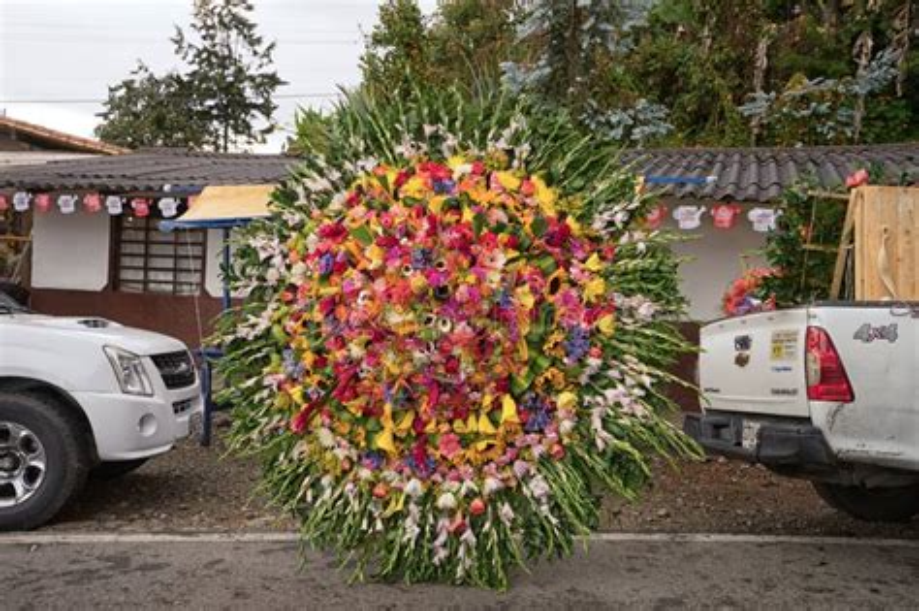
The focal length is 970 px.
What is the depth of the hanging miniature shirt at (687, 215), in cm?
991.4
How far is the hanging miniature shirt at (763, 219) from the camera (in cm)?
989.8
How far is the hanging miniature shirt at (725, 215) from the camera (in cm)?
1014.8
